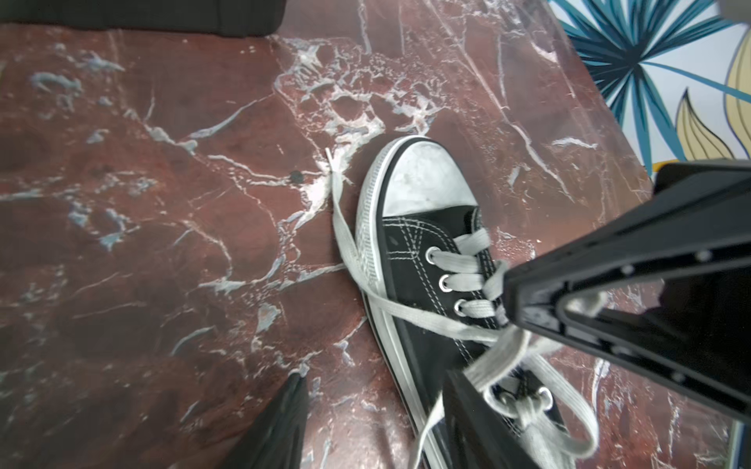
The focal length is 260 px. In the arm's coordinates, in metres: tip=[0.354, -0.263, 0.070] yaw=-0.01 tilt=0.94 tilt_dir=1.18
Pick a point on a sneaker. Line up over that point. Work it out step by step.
Sneaker: at (426, 274)
Where the gripper would land: (328, 370)
Gap right in the picture: about 0.046 m
Gap up in the picture: about 0.046 m
Picture right, in the arm's axes = (cos(yaw), sin(yaw)) = (cos(-0.01), sin(-0.01)) = (1.000, -0.010)
Picture up, in the arm's axes = (-sin(yaw), cos(yaw)) = (0.010, 1.000)
Move = gap right * picture right + gap up * picture up = 0.046 * (1.000, -0.010) + 0.046 * (0.010, 1.000) = (0.046, 0.046) m
Target = tip + move = (0.354, -0.263) + (0.046, 0.046) = (0.400, -0.217) m
Distance to move = sqrt(0.046^2 + 0.046^2) = 0.065 m
Lined up before moving (within 0.02 m)? 0.065 >= 0.02, so no
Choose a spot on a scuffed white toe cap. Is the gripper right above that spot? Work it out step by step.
Scuffed white toe cap: at (428, 186)
Where the gripper would land: (328, 370)
Gap right in the picture: about 0.044 m
Gap up in the picture: about 0.094 m
Picture right, in the arm's axes = (cos(yaw), sin(yaw)) = (cos(-0.01), sin(-0.01)) = (1.000, -0.010)
Picture up, in the arm's axes = (-sin(yaw), cos(yaw)) = (0.010, 1.000)
Move = gap right * picture right + gap up * picture up = 0.044 * (1.000, -0.010) + 0.094 * (0.010, 1.000) = (0.045, 0.094) m
Target = tip + move = (0.354, -0.263) + (0.045, 0.094) = (0.399, -0.169) m
Distance to move = sqrt(0.045^2 + 0.094^2) = 0.104 m
Lined up (within 0.02 m)? 0.104 >= 0.02, so no
